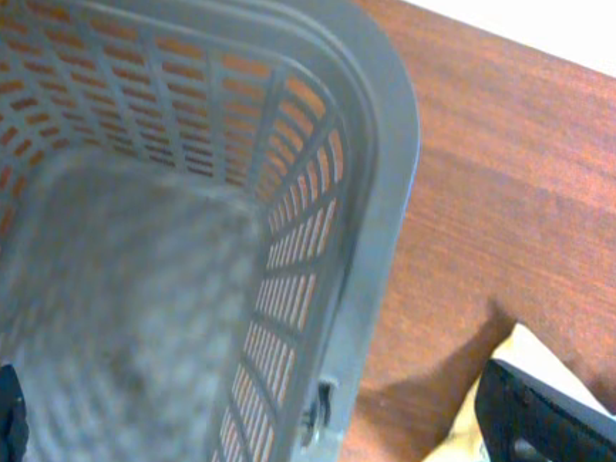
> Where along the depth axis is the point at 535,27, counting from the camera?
0.510 meters
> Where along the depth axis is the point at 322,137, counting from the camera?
0.227 meters
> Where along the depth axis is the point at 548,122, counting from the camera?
0.519 meters
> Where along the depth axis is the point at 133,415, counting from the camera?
0.391 meters
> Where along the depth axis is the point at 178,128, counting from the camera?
0.325 meters
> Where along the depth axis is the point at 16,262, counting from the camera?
0.393 meters
